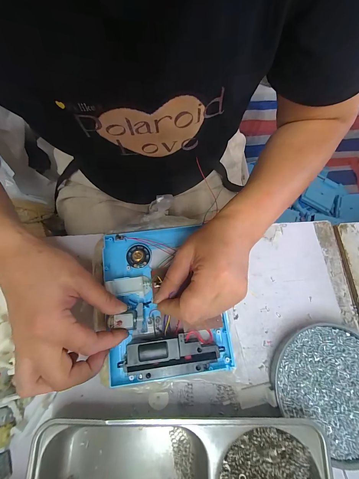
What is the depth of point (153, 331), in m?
0.225
